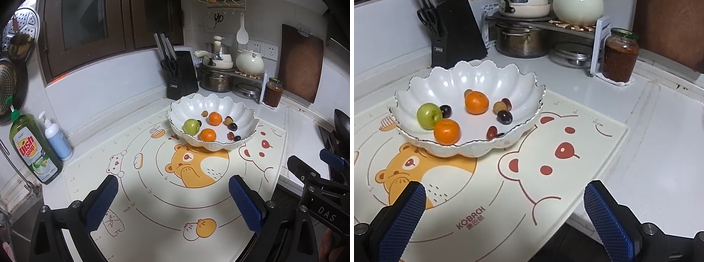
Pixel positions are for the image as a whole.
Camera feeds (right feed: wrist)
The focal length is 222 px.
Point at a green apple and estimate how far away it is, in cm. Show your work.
Pixel: (429, 116)
Opposite edges: (419, 125), (437, 105)
Size in pixels = √((437 − 419)² + (125 − 105)²) = 27 px
Physical size ≈ 4.8 cm
Distance from the camera = focal length × physical size ÷ size in pixels = 222 × 4.8 ÷ 27 = 39.5 cm
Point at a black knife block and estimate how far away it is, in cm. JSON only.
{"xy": [459, 29], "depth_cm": 57.8}
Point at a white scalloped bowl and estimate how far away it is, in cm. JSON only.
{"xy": [415, 92], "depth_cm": 44.2}
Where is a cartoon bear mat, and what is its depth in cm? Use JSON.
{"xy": [573, 176], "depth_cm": 32.1}
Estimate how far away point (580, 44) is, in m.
0.70
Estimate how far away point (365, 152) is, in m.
0.36
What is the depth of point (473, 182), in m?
0.32
